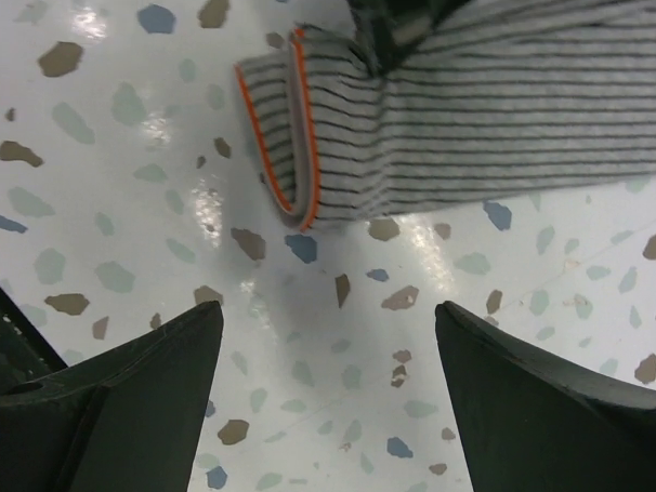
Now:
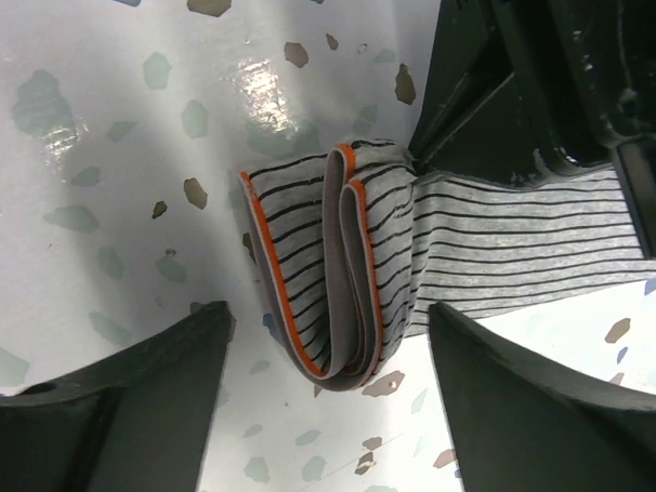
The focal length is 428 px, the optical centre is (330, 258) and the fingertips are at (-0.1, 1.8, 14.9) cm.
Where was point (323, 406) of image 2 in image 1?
[349, 316]
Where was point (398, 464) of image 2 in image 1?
[433, 380]
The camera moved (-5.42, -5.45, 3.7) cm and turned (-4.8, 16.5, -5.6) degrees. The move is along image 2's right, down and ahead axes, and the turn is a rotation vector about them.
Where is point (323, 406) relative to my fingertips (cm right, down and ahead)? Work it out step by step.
Same point in image 1: (349, 316)
Lens distortion: small
Corrected for the turn = (349, 316) rotated by (4.8, -16.5, 5.6) degrees = (220, 276)
Shift in y = 276 - 406 = -130 px
Pixels from centre = 276 - 258 = 18 px
Depth = (focal length * move down - pixels from centre * move ahead) / shift = (428 * (-5.45) - 18 * 3.7) / (-130) = (-2332.6 - 66.6) / (-130) = -2399.2 / (-130) = 18.5 cm
Right of the camera = (x - centre x) * depth / focal length = (323 - 330) * 18.5 / 428 = -0.3 cm
Down from the camera = (y - centre y) * depth / focal length = (406 - 258) * 18.5 / 428 = 6.4 cm
Offset = (right, down, depth) - fingertips = (-0.3, 6.4, 18.5) - (-0.1, 1.8, 14.9) = (-0.2, 4.6, 3.6) cm
Between the fingers? no
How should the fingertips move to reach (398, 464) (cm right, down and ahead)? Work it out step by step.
Same point in image 1: (433, 380)
Lens distortion: small
Corrected for the turn = (433, 380) rotated by (4.8, -16.5, 5.6) degrees = (297, 343)
Shift in y = 343 - 464 = -121 px
Pixels from centre = 343 - 258 = 85 px
Depth = (focal length * move down - pixels from centre * move ahead) / shift = (428 * (-5.45) - 85 * 3.7) / (-121) = (-2332.6 - 314.5) / (-121) = -2647.1 / (-121) = 21.9 cm
Right of the camera = (x - centre x) * depth / focal length = (398 - 330) * 21.9 / 428 = 3.5 cm
Down from the camera = (y - centre y) * depth / focal length = (464 - 258) * 21.9 / 428 = 10.5 cm
Offset = (right, down, depth) - fingertips = (3.5, 10.5, 21.9) - (-0.1, 1.8, 14.9) = (3.6, 8.7, 7.0) cm
Between the fingers? no
